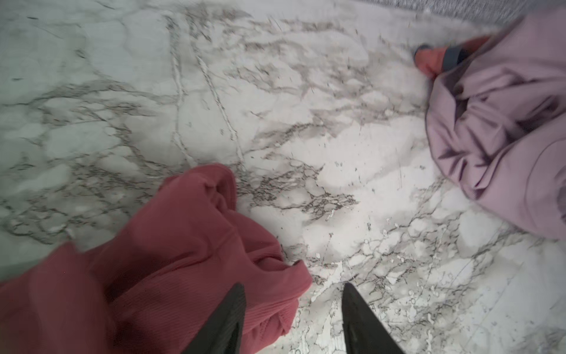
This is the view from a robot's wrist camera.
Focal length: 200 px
Operator: For this photo, is the marble table seen at 306,122 or the cloth seen at 171,260 closer to the camera?
Robot: The cloth
Operator: Need depth of the spot at pixel 340,255 from the camera. Round it. Say it as you would aloud.
Robot: Twenty-one centimetres
Operator: How far from the camera would you say the spot at pixel 239,130 is? Round it. Say it as you would aloud.
Robot: Twenty-three centimetres
